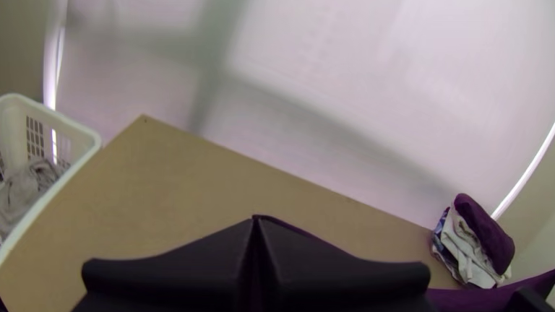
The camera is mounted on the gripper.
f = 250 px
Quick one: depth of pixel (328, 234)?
20.0 in.

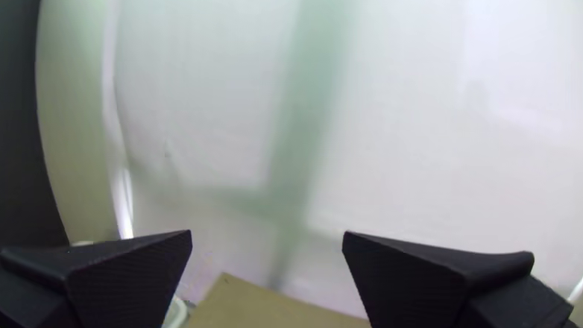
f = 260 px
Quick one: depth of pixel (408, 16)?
15.3 in.

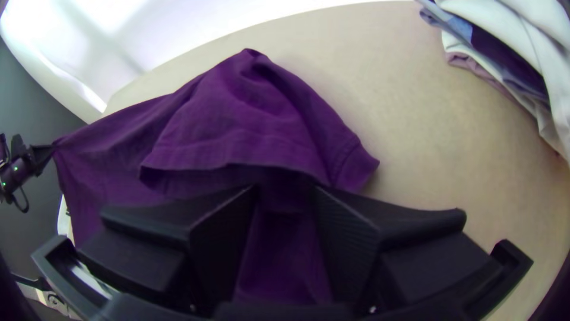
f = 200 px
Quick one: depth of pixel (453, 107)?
4.4 in.

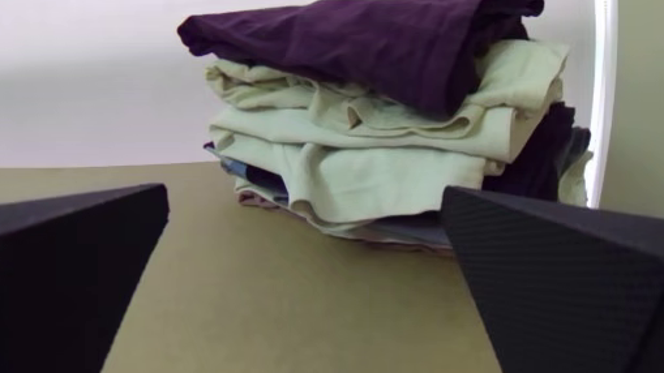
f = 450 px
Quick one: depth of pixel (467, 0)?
10.3 in.

